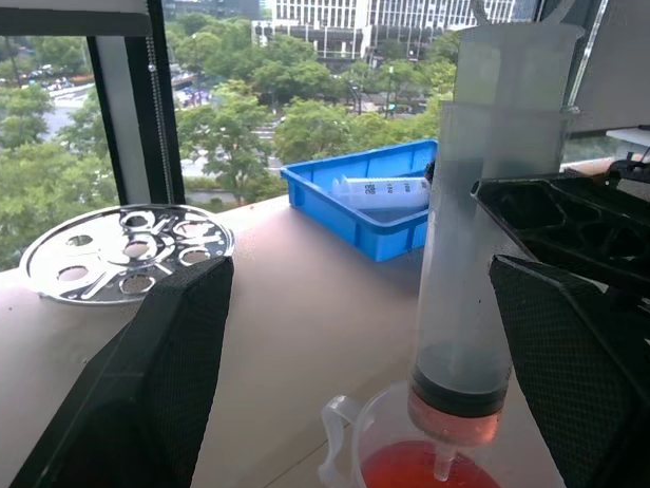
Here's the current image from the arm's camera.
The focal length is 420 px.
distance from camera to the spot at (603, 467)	6.1 centimeters
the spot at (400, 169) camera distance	70.6 centimeters
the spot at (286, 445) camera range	28.0 centimeters
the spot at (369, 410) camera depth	19.7 centimeters
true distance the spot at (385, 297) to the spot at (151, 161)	41.0 centimeters
